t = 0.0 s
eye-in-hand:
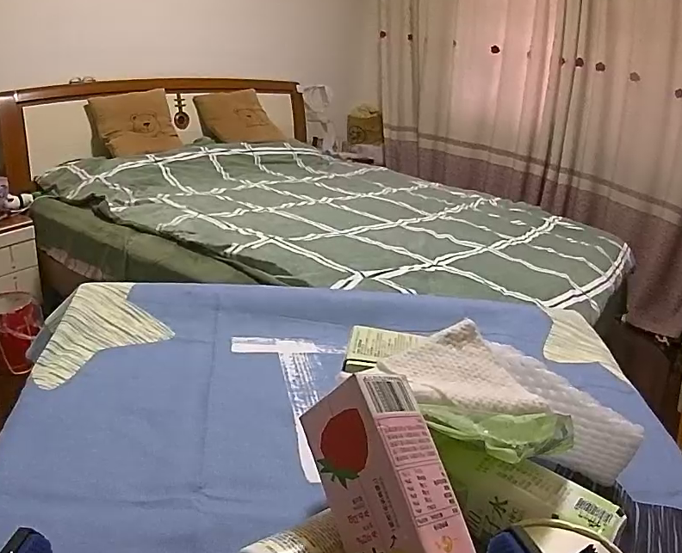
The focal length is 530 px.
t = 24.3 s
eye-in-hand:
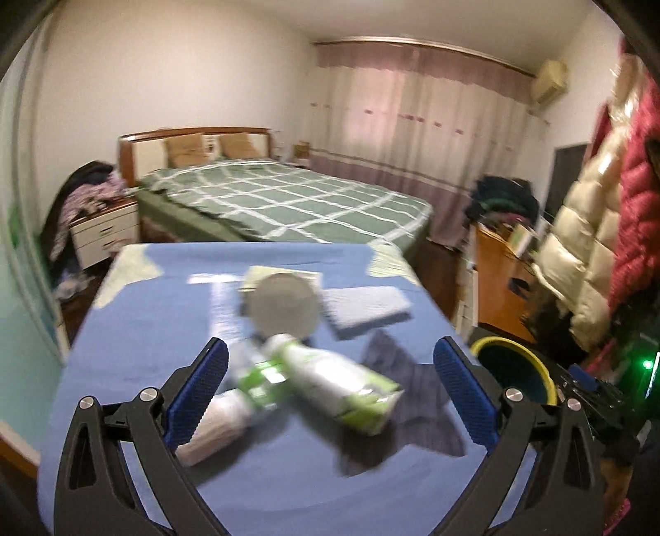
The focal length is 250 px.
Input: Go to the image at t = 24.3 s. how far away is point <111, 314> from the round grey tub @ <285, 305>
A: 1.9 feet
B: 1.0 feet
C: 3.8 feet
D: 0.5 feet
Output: B
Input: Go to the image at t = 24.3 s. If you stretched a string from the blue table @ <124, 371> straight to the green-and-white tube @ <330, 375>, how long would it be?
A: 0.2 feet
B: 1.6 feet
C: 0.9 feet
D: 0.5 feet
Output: C
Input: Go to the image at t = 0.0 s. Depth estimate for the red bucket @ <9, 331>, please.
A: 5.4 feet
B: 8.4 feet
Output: A
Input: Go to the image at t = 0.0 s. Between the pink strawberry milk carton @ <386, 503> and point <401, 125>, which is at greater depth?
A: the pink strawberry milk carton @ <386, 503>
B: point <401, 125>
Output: B
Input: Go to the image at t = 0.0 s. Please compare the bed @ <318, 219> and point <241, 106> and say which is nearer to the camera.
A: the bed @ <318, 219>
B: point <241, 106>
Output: A
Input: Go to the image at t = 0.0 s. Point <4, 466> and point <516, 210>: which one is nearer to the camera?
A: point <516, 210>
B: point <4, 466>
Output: B
